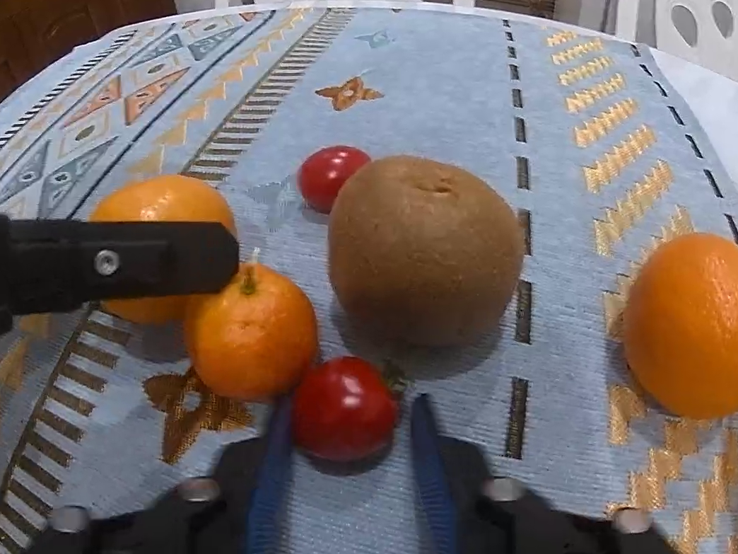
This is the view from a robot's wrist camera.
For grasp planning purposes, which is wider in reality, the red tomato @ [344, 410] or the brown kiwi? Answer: the brown kiwi
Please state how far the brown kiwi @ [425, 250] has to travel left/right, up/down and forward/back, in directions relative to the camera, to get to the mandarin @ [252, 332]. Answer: 4.4 cm to the left, 2.0 cm down, 0.7 cm forward
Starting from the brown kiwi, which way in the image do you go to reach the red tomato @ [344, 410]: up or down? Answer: down
